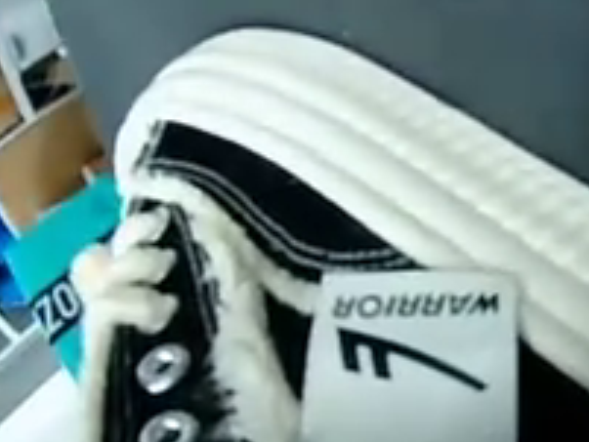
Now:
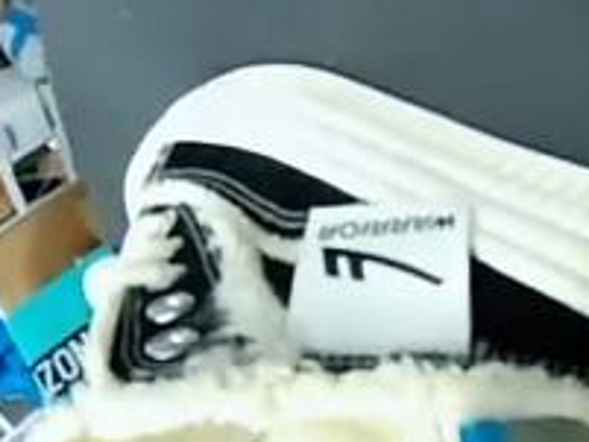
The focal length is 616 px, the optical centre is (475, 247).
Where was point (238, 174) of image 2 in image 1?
[241, 179]
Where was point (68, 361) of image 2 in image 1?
[68, 298]
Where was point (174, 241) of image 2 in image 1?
[166, 255]
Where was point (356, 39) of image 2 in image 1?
[373, 22]
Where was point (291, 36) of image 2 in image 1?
out of view
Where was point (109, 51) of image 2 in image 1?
out of view
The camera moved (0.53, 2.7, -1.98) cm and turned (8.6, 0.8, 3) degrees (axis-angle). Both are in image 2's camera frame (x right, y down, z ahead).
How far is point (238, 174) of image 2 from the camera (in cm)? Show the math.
Match in image 1: (241, 179)
Lens distortion: too large to triangulate
Depth: about 15.6 cm
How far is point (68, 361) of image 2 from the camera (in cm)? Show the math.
Match in image 1: (68, 298)
Lens distortion: too large to triangulate
Depth: about 45.5 cm
